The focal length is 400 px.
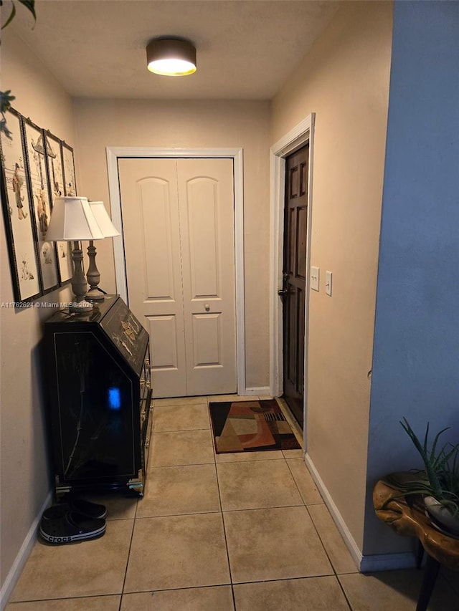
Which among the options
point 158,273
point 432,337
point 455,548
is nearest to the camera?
point 455,548

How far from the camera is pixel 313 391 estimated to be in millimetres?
2295

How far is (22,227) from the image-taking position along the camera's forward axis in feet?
5.92

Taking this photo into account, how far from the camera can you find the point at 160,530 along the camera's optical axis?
198 cm

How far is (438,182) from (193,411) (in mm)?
2413

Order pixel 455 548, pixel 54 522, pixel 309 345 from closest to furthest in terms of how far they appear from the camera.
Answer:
pixel 455 548 < pixel 54 522 < pixel 309 345

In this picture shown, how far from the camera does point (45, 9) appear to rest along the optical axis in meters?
1.69

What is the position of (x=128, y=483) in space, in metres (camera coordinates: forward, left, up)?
(2.17, 0.55, -0.96)

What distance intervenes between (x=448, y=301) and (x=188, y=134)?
7.46ft

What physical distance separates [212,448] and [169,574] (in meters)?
1.00

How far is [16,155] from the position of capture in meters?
1.77

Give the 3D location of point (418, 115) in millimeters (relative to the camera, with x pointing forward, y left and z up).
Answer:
(1388, -653, 657)

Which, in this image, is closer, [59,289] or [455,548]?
[455,548]

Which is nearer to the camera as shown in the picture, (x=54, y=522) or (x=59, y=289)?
(x=54, y=522)

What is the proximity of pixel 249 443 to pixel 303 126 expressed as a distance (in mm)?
2020

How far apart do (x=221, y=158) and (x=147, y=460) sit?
224 cm

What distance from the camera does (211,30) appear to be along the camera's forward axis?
1.90m

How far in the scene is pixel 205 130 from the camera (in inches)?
120

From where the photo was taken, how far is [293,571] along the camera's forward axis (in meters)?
1.73

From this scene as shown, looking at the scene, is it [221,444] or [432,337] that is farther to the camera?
[221,444]

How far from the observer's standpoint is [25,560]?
70.0 inches

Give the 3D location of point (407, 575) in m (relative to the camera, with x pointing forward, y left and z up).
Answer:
(1.69, -0.75, -1.14)

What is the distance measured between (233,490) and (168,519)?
40 cm
